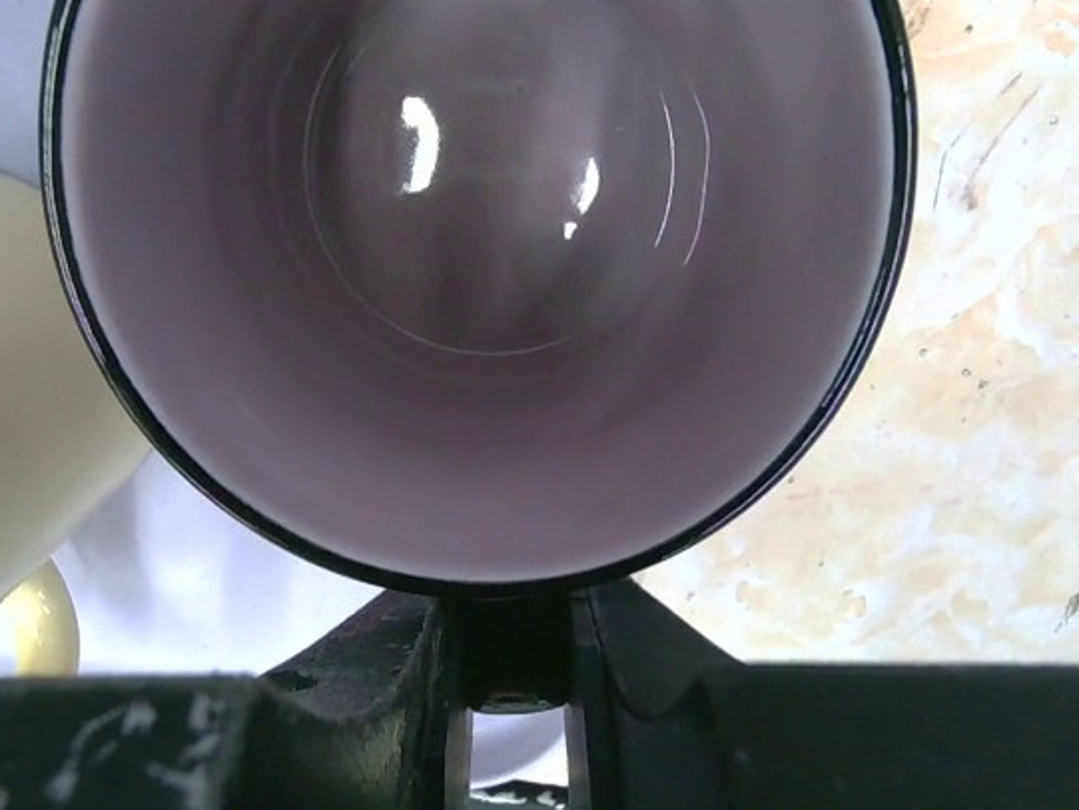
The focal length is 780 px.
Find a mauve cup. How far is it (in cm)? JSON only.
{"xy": [481, 262], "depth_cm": 16.3}
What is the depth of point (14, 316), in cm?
12.8
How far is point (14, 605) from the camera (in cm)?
16.1
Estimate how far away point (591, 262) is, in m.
0.17
